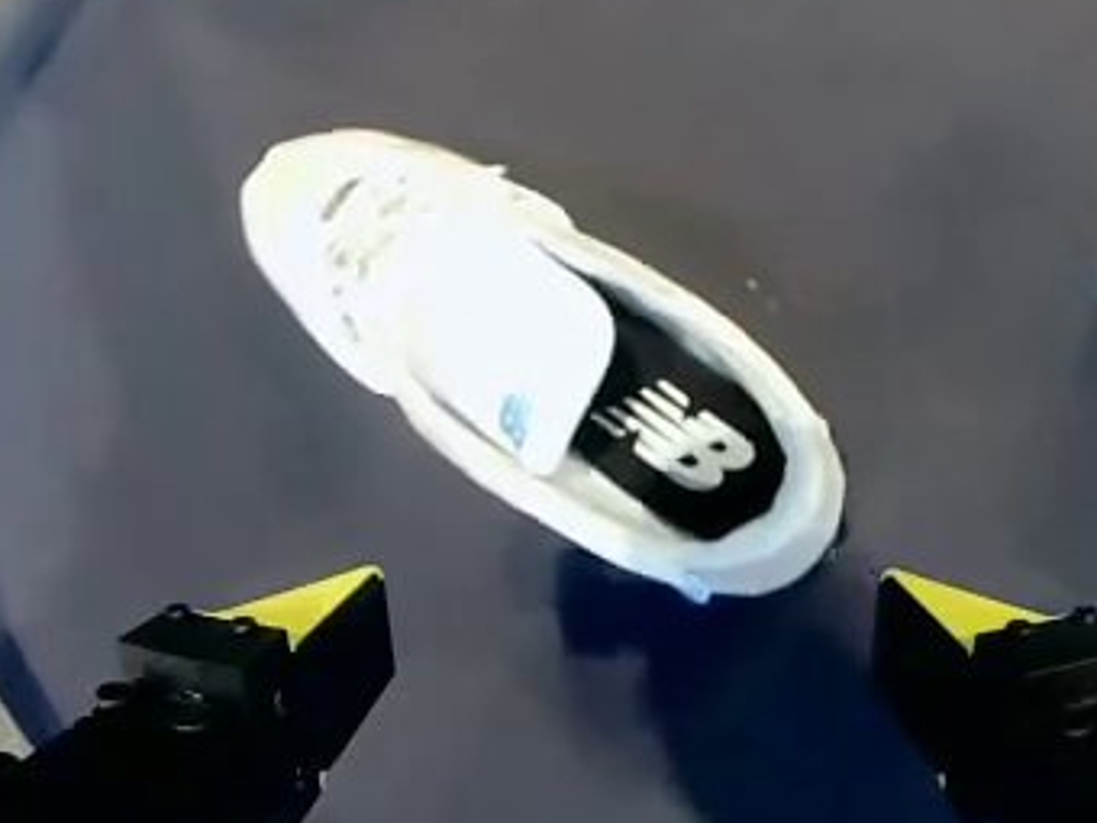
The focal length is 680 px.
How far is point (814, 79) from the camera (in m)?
0.321
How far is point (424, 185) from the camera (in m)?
0.218
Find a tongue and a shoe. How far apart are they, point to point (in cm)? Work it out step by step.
Tongue: at (508, 334), depth: about 20.5 cm
Shoe: at (572, 379), depth: about 19.8 cm
Offset across the image: about 2.4 cm
Depth offset = 20.5 - 19.8 = 0.7 cm
Straight-line distance = sqrt(offset across the image^2 + depth offset^2) = sqrt(2.4^2 + 0.7^2) = 2.5 cm
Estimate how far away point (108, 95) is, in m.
0.355
